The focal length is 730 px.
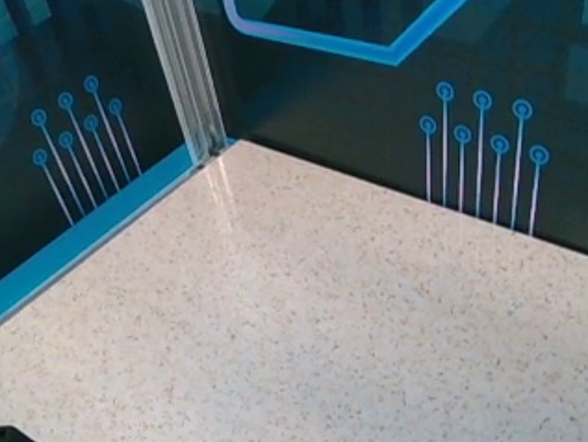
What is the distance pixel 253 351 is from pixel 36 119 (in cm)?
35.6

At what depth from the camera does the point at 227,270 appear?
72.8 cm

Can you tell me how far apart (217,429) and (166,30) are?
18.98 inches

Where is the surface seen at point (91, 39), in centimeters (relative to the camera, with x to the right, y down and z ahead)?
(-22.0, -19.5, 80.0)

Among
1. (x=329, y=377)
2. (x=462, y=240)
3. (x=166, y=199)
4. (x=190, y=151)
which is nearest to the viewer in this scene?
(x=329, y=377)

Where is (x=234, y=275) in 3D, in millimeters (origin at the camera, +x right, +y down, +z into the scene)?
(-59, 55, 719)

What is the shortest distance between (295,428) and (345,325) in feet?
0.375

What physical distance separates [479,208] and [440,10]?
0.195 metres

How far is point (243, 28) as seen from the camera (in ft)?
2.666

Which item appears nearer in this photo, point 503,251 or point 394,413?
point 394,413

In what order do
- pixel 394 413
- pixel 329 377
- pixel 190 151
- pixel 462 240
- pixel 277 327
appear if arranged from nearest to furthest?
pixel 394 413
pixel 329 377
pixel 277 327
pixel 462 240
pixel 190 151

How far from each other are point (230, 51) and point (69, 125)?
0.200m

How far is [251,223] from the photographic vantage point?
2.566 feet

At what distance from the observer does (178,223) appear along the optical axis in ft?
2.636

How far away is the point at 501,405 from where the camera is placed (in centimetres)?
55.6

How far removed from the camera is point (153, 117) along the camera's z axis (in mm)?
897

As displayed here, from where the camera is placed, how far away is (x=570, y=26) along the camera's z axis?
0.575m

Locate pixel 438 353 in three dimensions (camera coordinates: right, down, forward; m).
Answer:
(0.119, 0.110, 0.604)

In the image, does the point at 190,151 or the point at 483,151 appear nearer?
the point at 483,151

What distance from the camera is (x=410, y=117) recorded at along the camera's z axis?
726 mm

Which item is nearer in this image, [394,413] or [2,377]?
[394,413]

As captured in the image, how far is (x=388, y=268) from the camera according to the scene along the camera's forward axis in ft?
2.277

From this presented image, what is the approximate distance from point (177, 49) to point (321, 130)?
20.1 cm
